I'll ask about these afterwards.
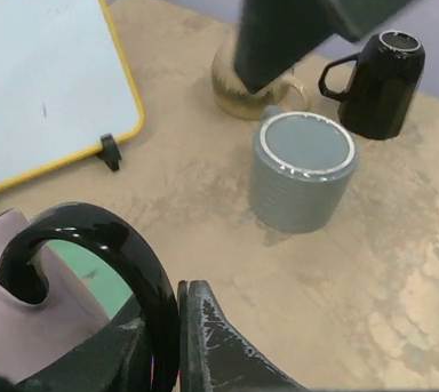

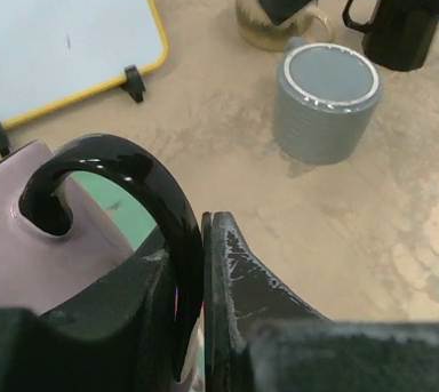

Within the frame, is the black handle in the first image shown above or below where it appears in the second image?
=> below
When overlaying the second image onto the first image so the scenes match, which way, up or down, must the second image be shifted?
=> down
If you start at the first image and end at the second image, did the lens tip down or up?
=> down
